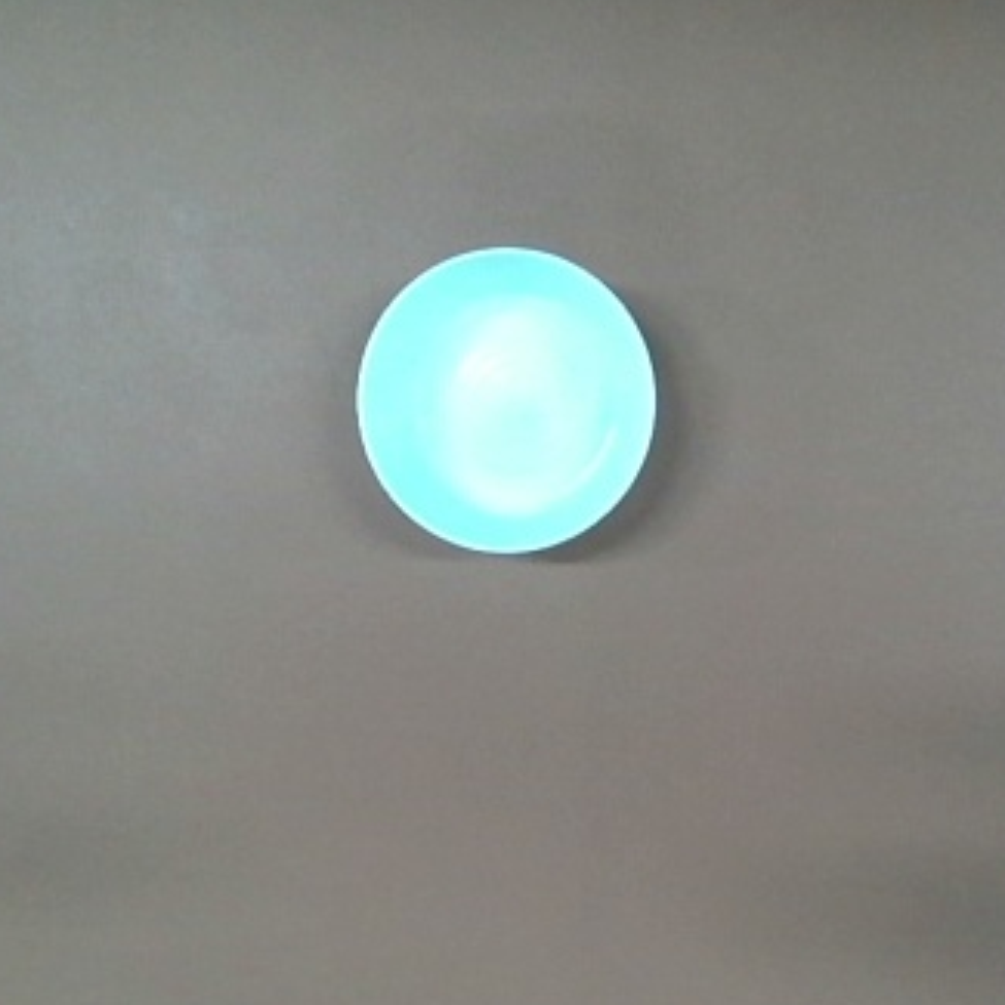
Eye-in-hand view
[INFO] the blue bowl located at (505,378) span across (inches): 4.8
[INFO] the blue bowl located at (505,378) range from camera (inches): 20.2
